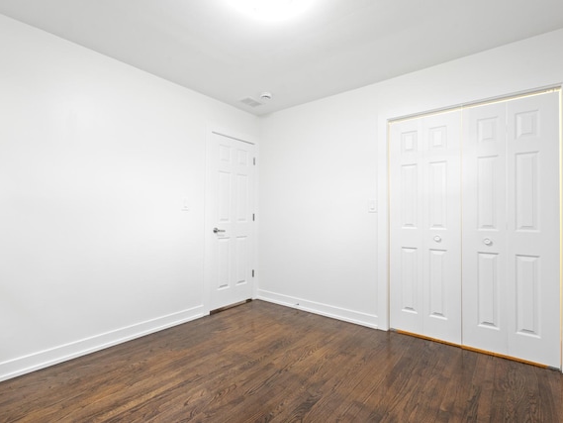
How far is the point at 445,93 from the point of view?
112 inches

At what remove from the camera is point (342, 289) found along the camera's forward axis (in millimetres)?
3468

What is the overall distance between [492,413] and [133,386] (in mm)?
2333

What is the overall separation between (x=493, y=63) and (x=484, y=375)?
8.41 feet

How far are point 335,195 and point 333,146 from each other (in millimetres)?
599

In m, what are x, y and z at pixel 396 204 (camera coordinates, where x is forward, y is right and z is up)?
(3.15, 1.21, 0.07)

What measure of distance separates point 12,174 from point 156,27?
1.57m

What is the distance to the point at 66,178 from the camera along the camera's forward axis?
2444mm

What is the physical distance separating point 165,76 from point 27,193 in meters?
1.73

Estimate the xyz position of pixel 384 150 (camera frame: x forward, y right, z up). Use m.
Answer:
(3.18, 1.10, 0.66)

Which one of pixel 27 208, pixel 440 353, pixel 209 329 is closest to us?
pixel 27 208

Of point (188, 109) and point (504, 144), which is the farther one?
point (188, 109)

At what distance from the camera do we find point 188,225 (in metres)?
3.39

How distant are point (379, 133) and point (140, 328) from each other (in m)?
3.19

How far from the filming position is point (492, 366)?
2408 mm

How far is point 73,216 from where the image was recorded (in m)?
2.48

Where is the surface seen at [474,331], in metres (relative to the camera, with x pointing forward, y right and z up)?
(2.70, 1.73, -1.08)

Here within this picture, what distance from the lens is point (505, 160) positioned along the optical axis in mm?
2575

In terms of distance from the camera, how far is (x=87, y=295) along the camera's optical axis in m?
2.55

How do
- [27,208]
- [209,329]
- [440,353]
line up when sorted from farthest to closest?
[209,329] → [440,353] → [27,208]

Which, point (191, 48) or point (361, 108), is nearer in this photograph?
point (191, 48)

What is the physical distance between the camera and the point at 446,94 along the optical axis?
9.28ft

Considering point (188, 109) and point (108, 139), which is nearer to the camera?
point (108, 139)
